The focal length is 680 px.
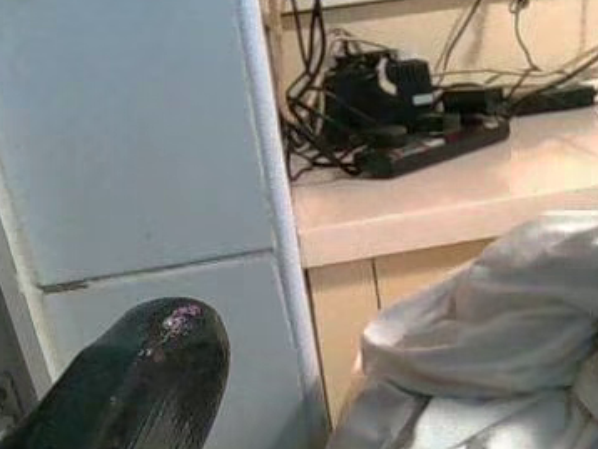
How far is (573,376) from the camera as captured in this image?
29.5cm

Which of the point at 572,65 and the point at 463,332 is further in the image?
the point at 572,65

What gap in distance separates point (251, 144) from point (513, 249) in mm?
141

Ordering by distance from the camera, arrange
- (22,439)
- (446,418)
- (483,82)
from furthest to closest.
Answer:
(483,82)
(446,418)
(22,439)

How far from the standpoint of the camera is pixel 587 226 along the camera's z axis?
0.323m

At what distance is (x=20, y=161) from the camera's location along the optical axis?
0.334m

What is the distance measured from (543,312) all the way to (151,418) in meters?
0.272

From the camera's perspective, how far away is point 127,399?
7.0cm

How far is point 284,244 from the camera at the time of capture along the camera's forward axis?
0.365m

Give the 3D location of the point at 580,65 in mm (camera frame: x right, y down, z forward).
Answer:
(431, -243, 1019)

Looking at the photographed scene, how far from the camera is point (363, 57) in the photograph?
90.8cm

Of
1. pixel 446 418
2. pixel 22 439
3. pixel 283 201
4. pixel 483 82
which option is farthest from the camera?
pixel 483 82

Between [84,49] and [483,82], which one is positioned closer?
[84,49]

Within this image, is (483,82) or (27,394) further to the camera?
(483,82)

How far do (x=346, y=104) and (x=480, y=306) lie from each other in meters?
0.568

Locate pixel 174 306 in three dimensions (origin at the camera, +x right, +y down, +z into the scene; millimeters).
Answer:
(-17, 11, 93)

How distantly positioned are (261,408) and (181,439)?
1.031 ft

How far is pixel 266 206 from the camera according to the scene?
1.167 feet

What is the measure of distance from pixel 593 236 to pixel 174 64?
8.54 inches

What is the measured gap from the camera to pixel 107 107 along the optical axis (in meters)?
0.332

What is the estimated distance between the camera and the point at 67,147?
1.098 feet

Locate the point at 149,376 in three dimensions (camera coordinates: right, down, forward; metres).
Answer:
(-0.017, 0.017, 0.076)

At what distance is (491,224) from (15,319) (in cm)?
41.7
